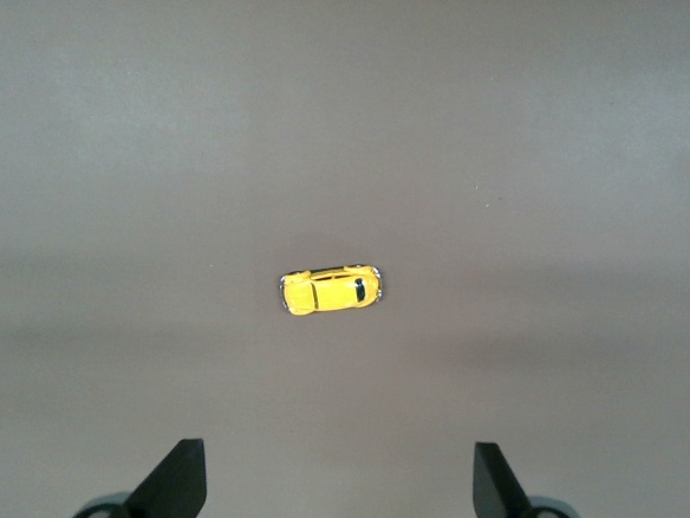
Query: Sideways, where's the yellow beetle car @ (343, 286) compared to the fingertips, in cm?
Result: 1.9cm to the left
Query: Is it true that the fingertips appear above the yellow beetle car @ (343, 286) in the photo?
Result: no
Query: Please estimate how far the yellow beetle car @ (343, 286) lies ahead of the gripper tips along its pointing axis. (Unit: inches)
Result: 13.1in
